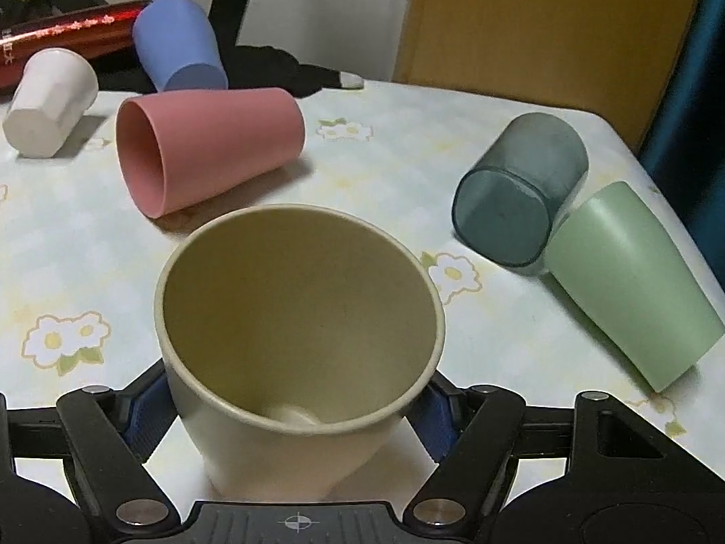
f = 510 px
1. Which direction, left or right, would the pink cup at (185, 147) need to go to end up on the other side of the small white cup at (58, 90) as seen by the camera?
Left
2. Does moving the small white cup at (58, 90) a short way to the right in the image take it farther from the pink cup at (185, 147)?
No
